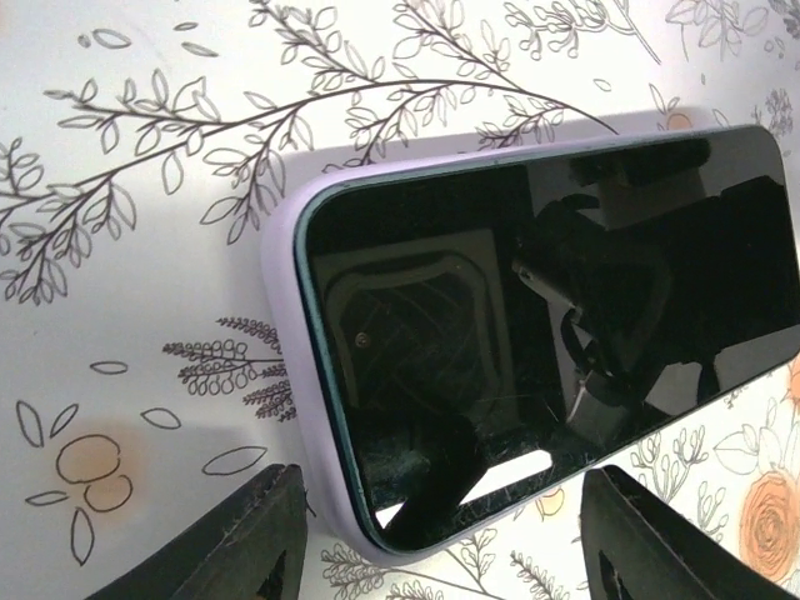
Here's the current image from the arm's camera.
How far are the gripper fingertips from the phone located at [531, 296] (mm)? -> Roughly 44 mm.
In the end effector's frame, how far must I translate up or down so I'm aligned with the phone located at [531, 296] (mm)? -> Up: 23 mm.
